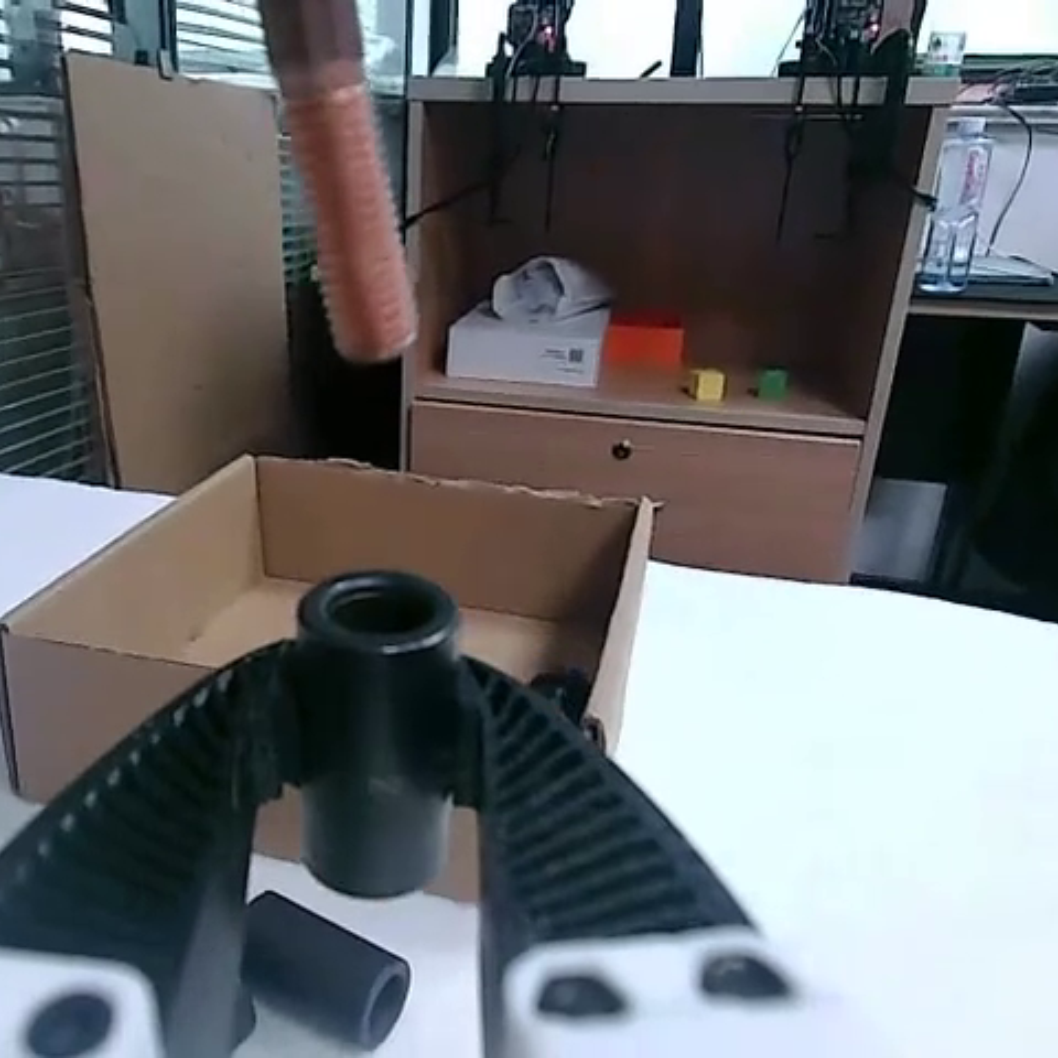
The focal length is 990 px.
the black sleeve seen at (378,781) overall length (inches): 1.6
the black sleeve seen at (378,781) physical width (inches): 0.7
